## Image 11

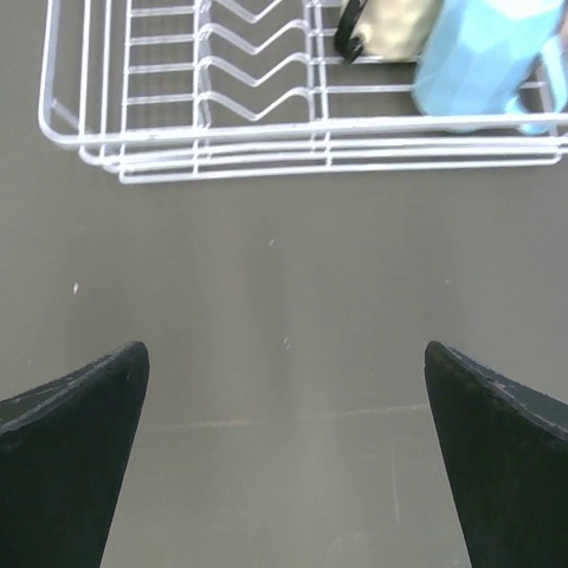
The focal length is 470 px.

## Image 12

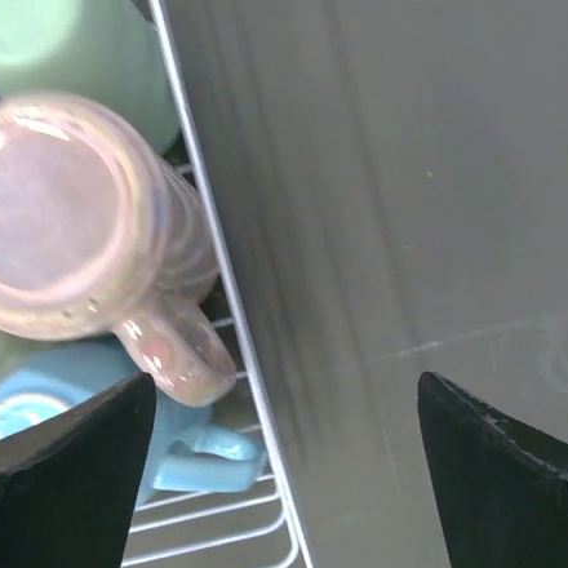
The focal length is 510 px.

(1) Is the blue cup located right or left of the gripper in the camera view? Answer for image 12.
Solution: Left.
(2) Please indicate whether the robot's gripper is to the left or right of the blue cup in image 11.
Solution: Left.
